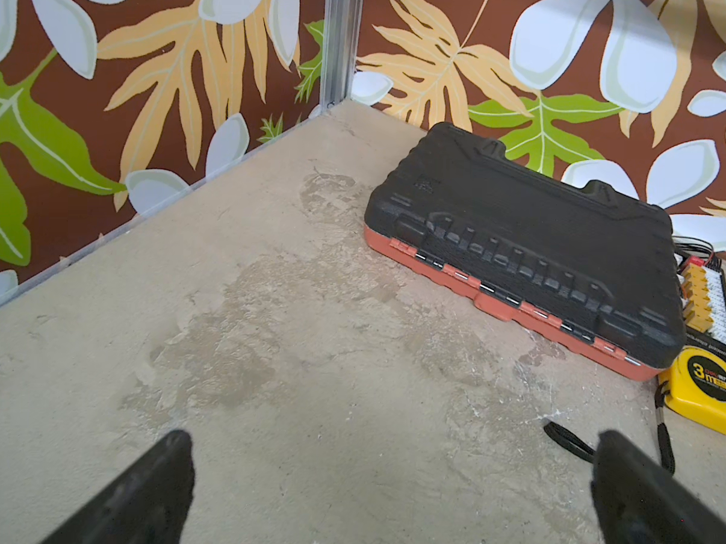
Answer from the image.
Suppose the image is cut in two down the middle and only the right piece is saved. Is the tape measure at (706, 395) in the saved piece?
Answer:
yes
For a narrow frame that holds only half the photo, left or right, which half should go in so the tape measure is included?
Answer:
right
